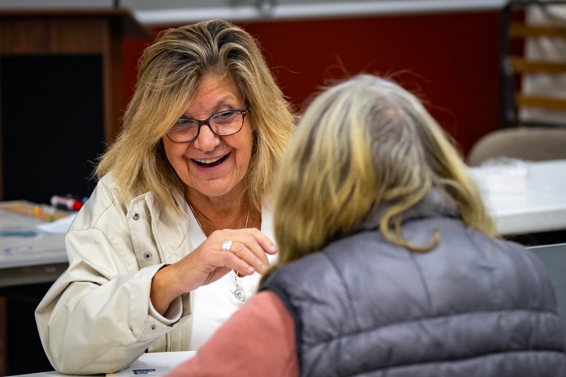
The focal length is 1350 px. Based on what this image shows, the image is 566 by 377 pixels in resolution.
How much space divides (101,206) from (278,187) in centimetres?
139

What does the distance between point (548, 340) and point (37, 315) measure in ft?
4.62

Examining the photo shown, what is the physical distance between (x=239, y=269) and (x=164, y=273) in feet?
0.82

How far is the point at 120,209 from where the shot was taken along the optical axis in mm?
3340

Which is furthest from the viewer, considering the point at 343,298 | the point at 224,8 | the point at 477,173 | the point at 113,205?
the point at 224,8

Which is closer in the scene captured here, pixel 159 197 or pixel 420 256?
pixel 420 256

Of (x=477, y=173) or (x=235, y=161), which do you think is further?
(x=477, y=173)

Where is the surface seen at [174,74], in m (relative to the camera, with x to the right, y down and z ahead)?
(-0.27, -0.28, 3.35)

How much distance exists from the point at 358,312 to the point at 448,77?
11555 millimetres

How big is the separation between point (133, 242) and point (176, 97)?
1.23 feet

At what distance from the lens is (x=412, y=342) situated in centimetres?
180

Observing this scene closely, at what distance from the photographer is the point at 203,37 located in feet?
11.6

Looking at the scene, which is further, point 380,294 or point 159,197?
point 159,197

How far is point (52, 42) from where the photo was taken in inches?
313

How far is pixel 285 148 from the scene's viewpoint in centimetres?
372

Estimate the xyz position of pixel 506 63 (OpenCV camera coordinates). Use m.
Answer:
(1.98, -1.11, 11.94)

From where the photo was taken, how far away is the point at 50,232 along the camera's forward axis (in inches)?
190

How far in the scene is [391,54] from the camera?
12914 mm

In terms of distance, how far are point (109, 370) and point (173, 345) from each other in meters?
0.43

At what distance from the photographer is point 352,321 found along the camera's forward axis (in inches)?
70.5

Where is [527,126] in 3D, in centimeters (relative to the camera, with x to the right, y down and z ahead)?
(228, -58, 1256)

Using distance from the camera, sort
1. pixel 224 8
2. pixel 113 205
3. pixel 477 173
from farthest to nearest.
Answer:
pixel 224 8 → pixel 477 173 → pixel 113 205

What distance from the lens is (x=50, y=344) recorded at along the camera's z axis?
294 centimetres
